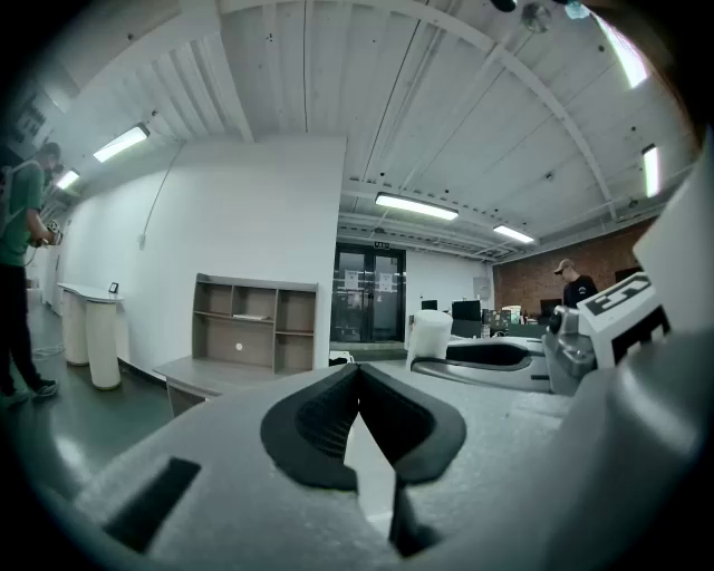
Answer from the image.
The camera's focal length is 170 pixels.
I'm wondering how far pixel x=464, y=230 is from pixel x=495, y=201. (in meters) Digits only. 1.16
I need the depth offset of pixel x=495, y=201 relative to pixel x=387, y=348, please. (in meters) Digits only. -1.65
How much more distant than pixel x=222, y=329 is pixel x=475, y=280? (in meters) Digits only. 3.61
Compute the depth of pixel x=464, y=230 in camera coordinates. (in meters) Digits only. 3.36
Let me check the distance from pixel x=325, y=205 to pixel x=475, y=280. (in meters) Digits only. 5.19
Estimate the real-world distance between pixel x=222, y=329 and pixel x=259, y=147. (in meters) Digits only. 1.64
